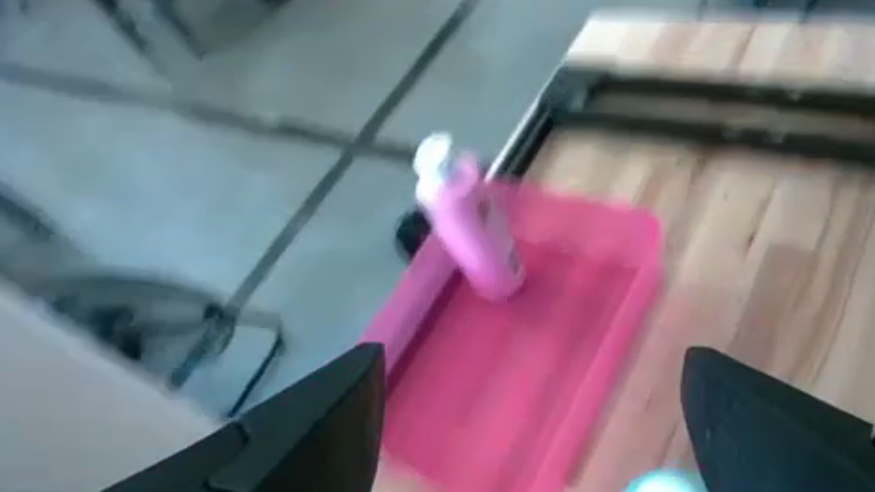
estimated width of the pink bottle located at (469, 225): 5.0 centimeters
